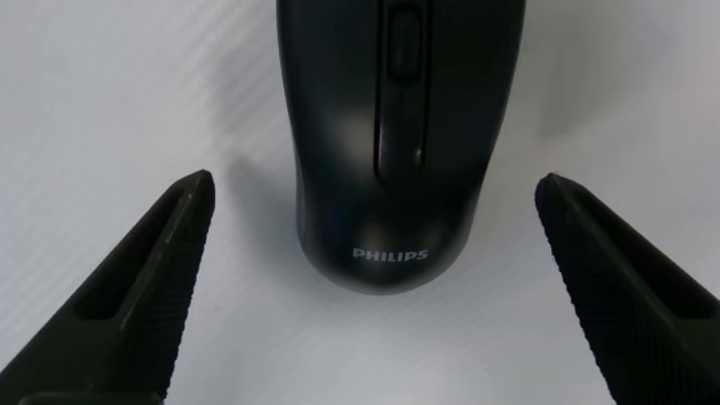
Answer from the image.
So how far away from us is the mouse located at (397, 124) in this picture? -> about 10.2 cm
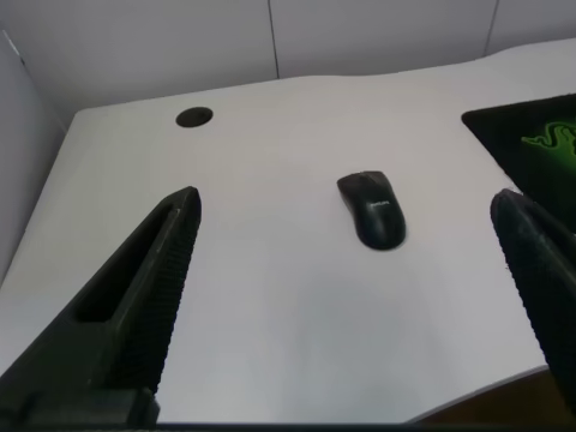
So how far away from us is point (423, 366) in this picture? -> about 32.1 cm
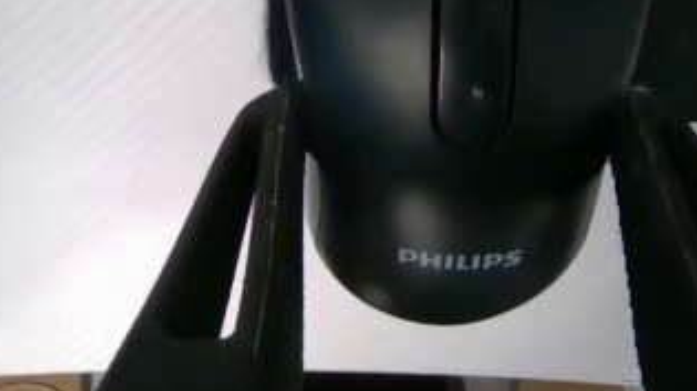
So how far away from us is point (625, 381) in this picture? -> about 30.0 cm
